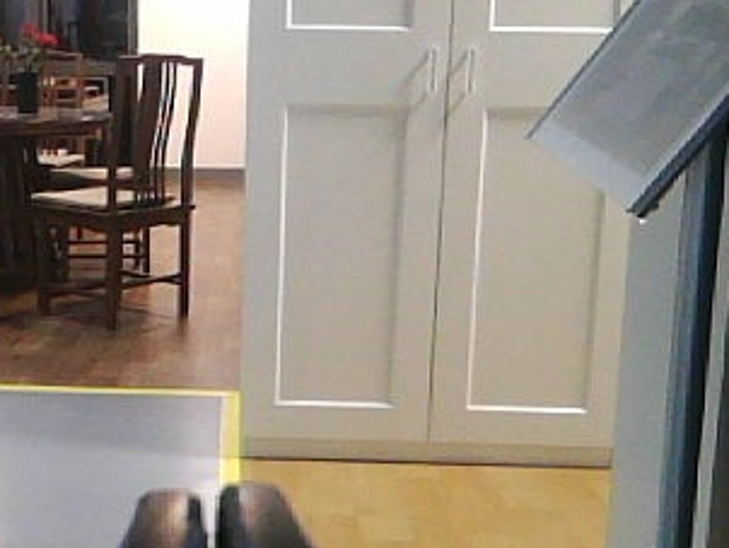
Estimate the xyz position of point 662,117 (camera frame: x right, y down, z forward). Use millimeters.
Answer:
(179, -95, 754)

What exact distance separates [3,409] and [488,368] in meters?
1.334

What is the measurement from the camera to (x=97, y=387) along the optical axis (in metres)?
3.494

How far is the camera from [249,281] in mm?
2826

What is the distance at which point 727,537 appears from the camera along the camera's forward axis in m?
1.173

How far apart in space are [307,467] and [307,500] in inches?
8.48

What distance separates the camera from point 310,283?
9.361 feet

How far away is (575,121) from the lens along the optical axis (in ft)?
2.914

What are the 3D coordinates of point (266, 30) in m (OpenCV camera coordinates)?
(-0.223, -0.556, 2.698)

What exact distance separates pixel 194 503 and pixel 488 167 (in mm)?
2718

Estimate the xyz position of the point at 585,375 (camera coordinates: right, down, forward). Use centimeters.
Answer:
(51.9, 24.4, 292.7)

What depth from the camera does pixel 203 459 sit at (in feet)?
9.484

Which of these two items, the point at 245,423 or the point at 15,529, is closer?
the point at 15,529

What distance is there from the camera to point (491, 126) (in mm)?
2781

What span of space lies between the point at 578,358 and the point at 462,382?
0.906 ft

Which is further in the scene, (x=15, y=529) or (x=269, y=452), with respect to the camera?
(x=269, y=452)

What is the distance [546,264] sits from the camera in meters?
2.868

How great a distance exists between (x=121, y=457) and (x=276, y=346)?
1.553 ft

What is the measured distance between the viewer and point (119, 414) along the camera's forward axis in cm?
320.4

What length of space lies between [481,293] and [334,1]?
768mm
